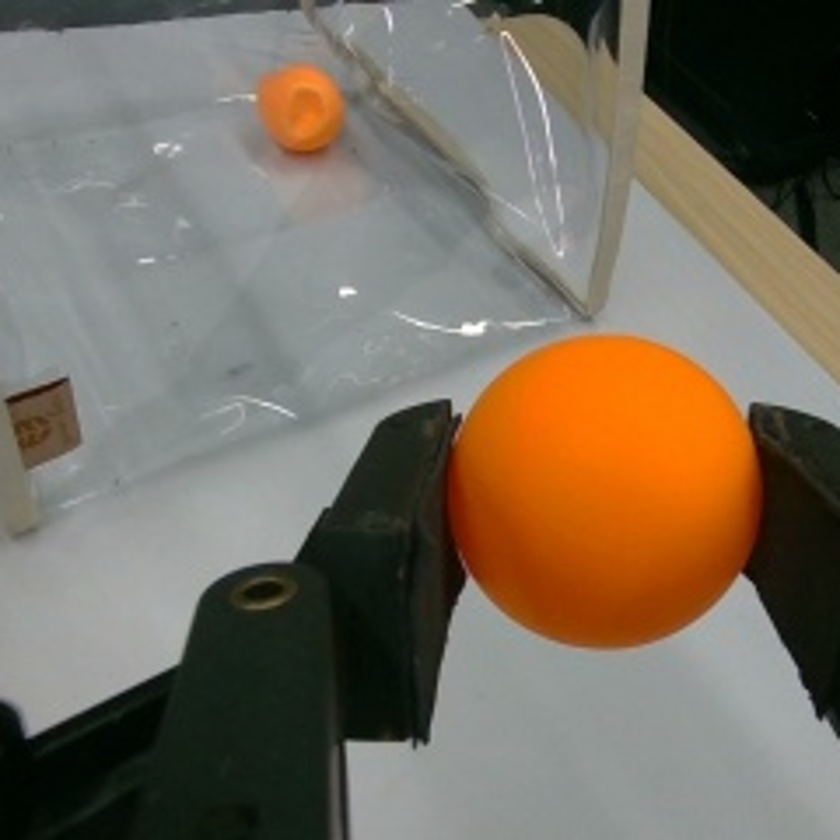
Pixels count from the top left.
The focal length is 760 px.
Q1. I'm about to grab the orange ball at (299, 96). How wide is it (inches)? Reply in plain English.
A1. 1.6 in, roughly.

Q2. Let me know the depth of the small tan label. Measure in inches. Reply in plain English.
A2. Roughly 8.4 in from the viewpoint.

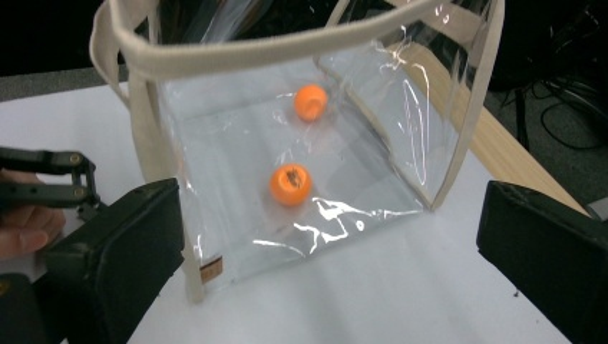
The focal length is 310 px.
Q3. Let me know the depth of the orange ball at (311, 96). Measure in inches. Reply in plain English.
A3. Roughly 14.1 in from the viewpoint.

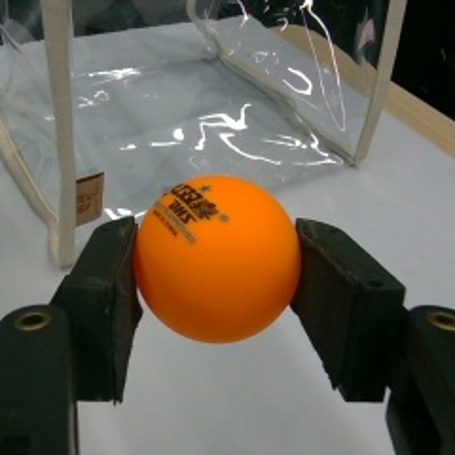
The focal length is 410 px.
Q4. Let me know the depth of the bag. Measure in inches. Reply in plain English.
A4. Roughly 14.8 in from the viewpoint.

